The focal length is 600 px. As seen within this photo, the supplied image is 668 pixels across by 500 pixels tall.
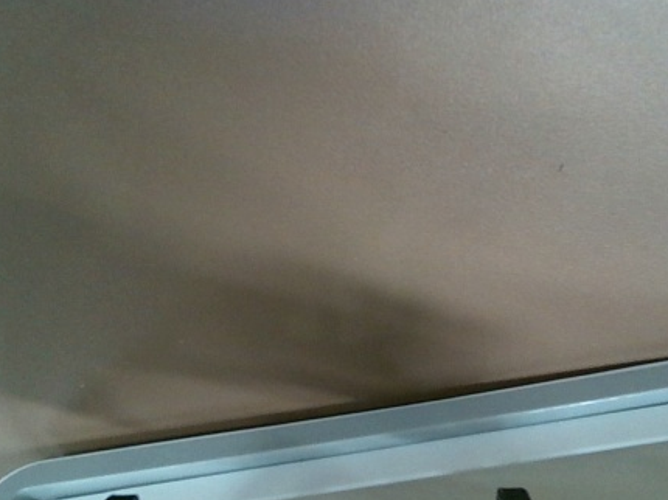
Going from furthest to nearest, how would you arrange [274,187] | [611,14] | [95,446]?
1. [95,446]
2. [274,187]
3. [611,14]

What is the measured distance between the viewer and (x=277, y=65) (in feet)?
0.45

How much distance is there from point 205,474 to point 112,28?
0.412 ft

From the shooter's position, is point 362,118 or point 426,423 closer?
point 362,118

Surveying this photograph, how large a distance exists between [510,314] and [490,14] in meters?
0.08

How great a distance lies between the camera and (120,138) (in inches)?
5.82

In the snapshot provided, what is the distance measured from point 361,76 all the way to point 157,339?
0.320 feet

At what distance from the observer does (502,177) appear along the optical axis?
151mm

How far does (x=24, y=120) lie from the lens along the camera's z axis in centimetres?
14.6

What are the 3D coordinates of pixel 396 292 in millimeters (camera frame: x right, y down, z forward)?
(18, 12, 169)

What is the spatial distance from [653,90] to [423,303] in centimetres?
7.9

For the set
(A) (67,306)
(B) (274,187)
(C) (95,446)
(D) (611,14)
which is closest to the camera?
(D) (611,14)

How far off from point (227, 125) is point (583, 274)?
0.10m

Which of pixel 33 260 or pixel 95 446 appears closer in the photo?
pixel 33 260

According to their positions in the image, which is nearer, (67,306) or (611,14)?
(611,14)

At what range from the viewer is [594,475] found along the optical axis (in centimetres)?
16.3

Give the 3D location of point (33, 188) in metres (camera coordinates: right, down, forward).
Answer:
(-0.076, -0.015, 0.155)

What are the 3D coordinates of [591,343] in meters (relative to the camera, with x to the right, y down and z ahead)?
(0.078, 0.028, 0.177)

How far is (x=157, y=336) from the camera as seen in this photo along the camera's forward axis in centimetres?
17.9

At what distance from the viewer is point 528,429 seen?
167 mm

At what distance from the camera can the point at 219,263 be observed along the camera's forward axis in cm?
16.6

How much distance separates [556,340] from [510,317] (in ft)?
0.06

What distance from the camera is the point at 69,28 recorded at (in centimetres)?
13.5
